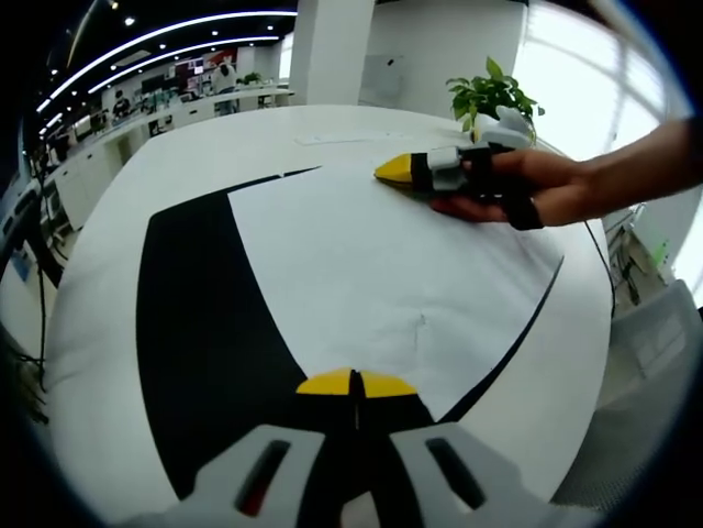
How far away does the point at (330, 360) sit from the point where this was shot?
0.125 m

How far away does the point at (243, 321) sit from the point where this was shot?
0.136 m

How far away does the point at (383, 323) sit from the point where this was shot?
0.145 m

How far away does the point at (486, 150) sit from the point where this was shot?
0.178 m

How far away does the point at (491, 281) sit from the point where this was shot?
0.178 m

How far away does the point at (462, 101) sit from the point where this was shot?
0.648 m

